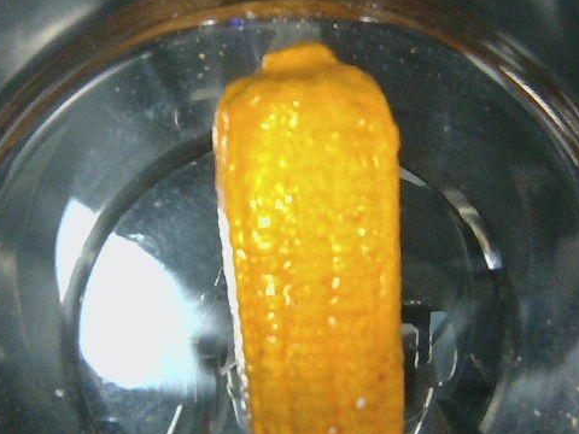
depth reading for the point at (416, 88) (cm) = 16.6
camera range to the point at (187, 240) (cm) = 17.5
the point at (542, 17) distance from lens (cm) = 13.6
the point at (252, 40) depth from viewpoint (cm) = 16.4
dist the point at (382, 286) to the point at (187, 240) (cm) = 7.4
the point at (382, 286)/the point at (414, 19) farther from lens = point at (414, 19)
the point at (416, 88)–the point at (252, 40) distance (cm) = 5.0
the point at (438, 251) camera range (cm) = 18.2
